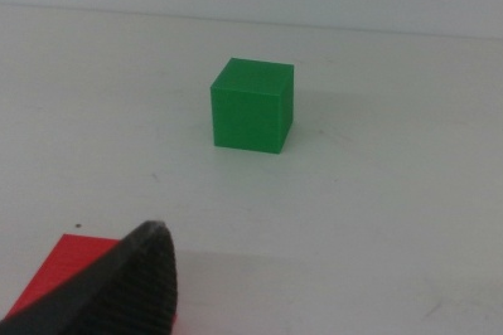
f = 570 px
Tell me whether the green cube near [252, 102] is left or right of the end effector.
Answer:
left
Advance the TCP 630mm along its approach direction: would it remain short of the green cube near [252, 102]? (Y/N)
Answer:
N.
